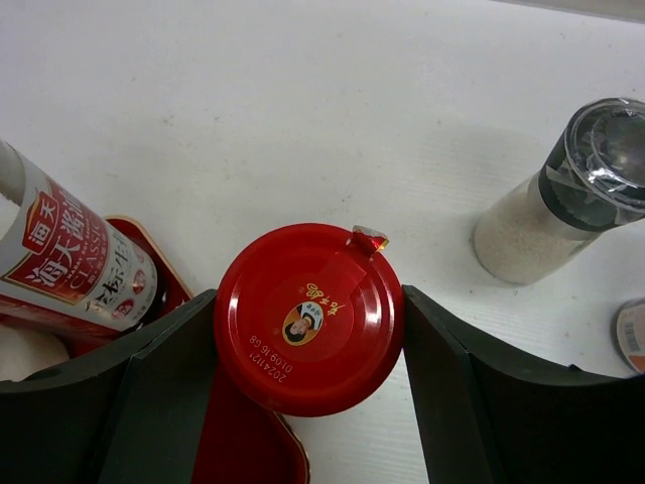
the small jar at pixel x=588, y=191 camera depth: 7.1 inches
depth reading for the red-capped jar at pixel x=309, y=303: 5.1 inches
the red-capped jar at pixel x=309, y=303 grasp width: 2.4 inches
